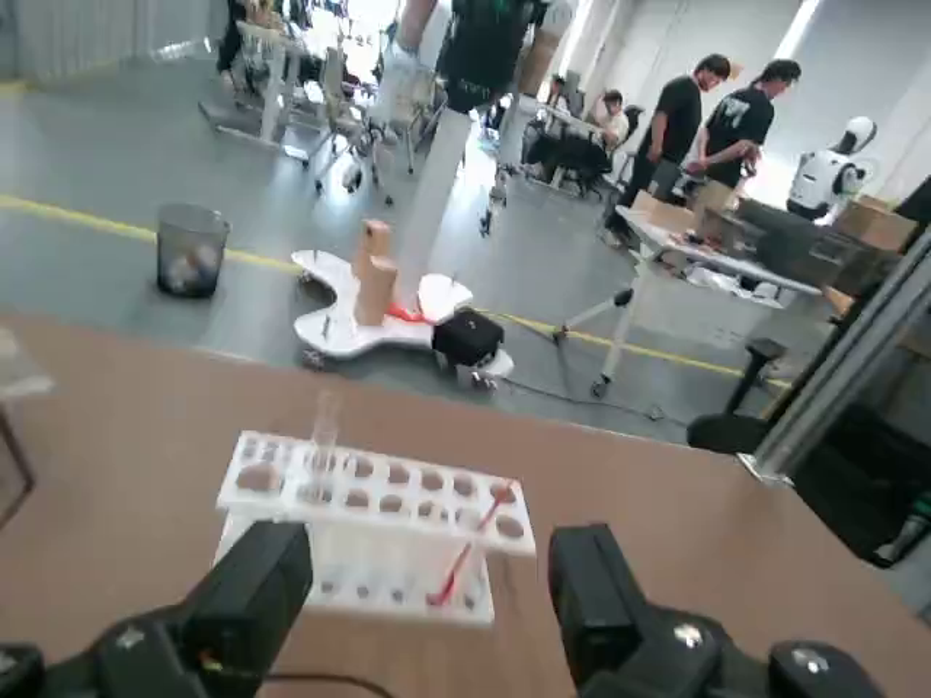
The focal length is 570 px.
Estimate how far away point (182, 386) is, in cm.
57.2
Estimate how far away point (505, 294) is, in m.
3.246
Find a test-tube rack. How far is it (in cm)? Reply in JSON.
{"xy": [389, 519], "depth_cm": 38.5}
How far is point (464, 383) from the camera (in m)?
2.290
